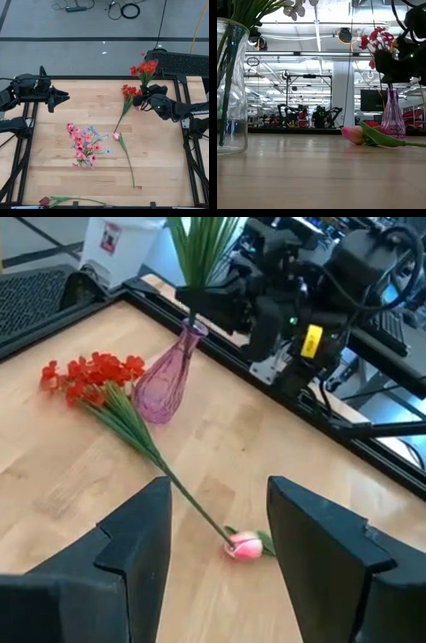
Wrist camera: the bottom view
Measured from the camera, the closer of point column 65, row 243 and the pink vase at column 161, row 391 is the pink vase at column 161, row 391.
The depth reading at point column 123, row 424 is 0.491m.
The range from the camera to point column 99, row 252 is 2.412m.
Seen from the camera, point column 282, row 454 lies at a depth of 0.654m.
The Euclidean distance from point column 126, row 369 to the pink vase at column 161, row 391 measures 0.059m.
